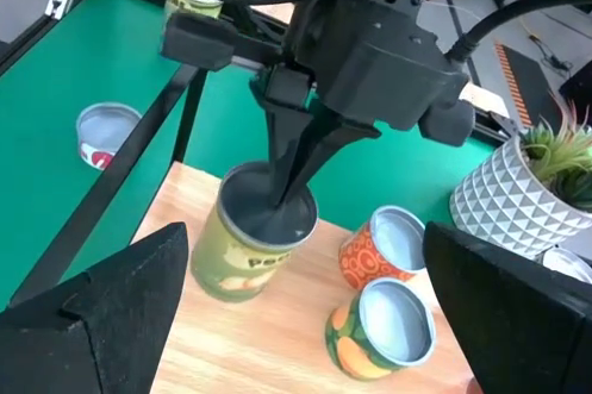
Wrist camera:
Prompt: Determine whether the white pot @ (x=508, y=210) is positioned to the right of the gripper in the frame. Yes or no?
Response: Yes.

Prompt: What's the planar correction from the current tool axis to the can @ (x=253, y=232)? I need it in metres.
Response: 0.026 metres left / 0.060 metres down.

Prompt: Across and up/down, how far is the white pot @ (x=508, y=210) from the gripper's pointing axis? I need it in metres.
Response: 0.258 metres right / 0.139 metres down.

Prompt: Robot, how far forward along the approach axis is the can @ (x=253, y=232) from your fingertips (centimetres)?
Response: 11.5 centimetres.

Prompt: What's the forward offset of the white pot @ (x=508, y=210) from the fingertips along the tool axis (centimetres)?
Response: 31.3 centimetres.

